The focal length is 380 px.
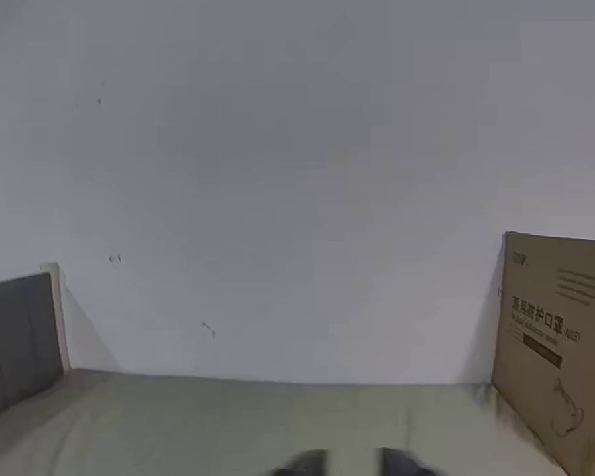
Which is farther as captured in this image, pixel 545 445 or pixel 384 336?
pixel 384 336

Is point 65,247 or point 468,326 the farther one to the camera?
point 65,247

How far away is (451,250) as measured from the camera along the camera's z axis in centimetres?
108.0

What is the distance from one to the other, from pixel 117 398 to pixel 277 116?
95.2 centimetres

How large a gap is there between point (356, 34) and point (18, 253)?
140.5 cm

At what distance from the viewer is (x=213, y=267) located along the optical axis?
3.792ft

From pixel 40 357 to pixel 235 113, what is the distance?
3.263 feet

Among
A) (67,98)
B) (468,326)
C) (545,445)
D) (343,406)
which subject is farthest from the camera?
(67,98)

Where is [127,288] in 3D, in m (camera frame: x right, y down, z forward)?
(-0.564, 0.150, 1.185)

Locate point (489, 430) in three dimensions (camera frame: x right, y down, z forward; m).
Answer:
(0.463, 0.462, 0.761)

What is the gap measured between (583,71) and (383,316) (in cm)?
109.6

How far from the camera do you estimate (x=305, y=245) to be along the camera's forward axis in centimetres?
112.7

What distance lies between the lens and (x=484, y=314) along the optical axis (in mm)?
1072

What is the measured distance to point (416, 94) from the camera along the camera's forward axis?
1.075 metres

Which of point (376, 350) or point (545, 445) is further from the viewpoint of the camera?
point (376, 350)

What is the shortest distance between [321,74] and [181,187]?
54.4cm

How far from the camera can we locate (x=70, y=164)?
119.7 centimetres

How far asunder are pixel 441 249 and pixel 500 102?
0.508 m

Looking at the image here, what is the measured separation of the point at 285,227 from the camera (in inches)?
44.59

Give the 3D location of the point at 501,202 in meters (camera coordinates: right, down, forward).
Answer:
(0.616, -0.127, 1.054)

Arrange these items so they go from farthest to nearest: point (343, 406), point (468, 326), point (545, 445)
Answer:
1. point (468, 326)
2. point (343, 406)
3. point (545, 445)

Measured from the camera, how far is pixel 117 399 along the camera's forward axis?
3.171 feet

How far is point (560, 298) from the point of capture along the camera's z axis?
713mm
